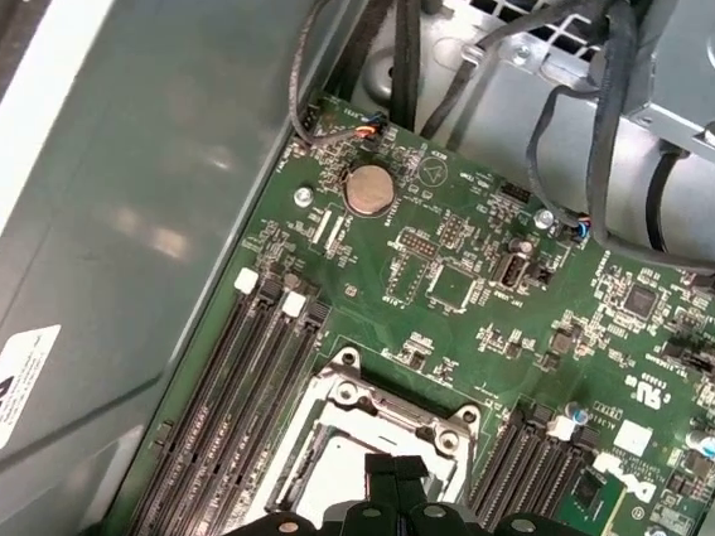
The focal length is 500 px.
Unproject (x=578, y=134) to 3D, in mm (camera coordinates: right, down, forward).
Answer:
(99, -60, 222)

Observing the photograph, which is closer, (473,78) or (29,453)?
(29,453)

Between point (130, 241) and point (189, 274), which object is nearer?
point (130, 241)

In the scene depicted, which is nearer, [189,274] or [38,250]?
[38,250]

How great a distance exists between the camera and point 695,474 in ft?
0.680

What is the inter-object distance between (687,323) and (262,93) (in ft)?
0.635

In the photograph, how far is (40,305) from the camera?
98 mm

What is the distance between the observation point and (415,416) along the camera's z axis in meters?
0.203

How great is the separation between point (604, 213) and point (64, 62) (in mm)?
168

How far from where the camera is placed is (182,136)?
123 mm

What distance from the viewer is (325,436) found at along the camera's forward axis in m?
0.204

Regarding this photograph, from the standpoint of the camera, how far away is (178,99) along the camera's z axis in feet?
0.368

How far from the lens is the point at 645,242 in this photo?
0.223 m

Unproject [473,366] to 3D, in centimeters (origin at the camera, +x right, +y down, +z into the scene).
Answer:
(4.8, 4.1, 20.8)

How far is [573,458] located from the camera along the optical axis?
0.201 m

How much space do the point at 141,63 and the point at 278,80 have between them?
0.275ft

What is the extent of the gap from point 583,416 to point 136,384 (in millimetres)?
172

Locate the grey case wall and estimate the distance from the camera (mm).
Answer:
(143,207), 120 mm
